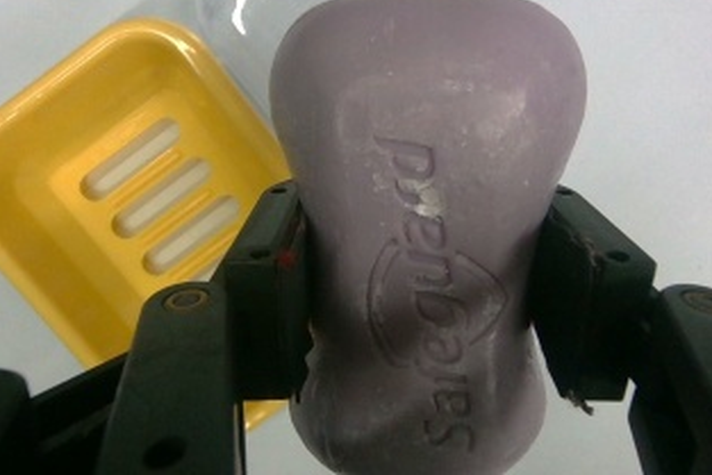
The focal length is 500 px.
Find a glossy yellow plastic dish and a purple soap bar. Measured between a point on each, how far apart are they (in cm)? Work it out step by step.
Glossy yellow plastic dish: pixel (110, 173), depth ≈ 17.8 cm
Purple soap bar: pixel (428, 78), depth ≈ 7.4 cm
Offset in the image plane ≈ 10.3 cm
Depth offset = 17.8 − 7.4 = 10.4 cm
Straight-line distance = √(offset in the image plane² + depth offset²) = √(10.3² + 10.4²) = 14.6 cm
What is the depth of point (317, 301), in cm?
8.9
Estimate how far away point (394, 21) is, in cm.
7.7
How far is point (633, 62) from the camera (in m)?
0.198
